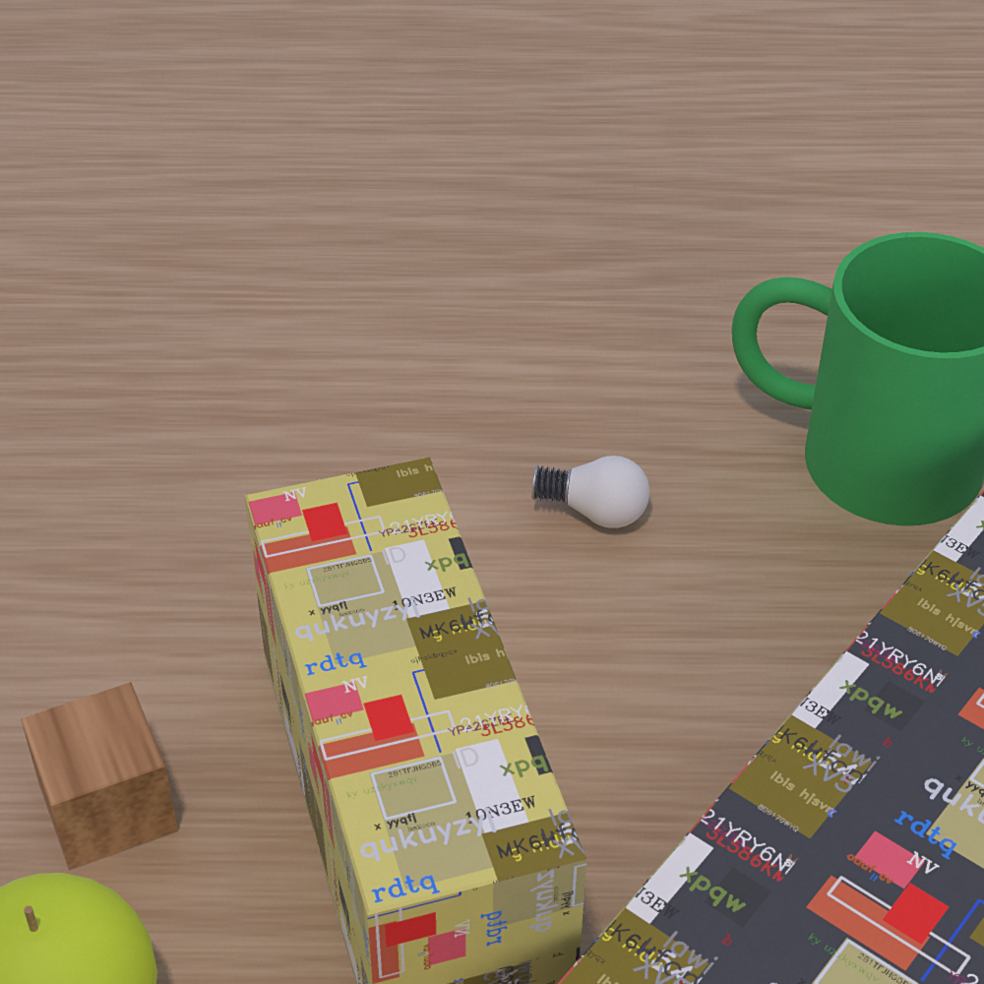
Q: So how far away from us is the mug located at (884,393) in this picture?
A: Roughly 71.0 cm
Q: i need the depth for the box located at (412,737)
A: Roughly 57.5 cm
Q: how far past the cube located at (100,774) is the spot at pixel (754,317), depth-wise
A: Roughly 12.5 cm
